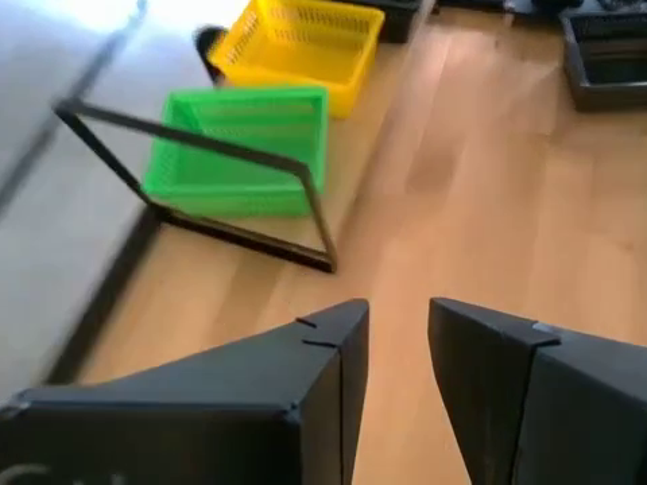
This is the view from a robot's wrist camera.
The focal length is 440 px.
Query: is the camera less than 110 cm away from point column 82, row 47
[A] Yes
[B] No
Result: [B] No
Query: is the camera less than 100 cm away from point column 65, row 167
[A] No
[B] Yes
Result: [A] No
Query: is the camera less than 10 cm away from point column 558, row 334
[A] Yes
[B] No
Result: [A] Yes
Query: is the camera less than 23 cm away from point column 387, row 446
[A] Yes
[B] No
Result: [B] No
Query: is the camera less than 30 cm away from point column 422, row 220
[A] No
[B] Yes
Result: [A] No
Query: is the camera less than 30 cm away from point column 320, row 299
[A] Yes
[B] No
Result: [B] No
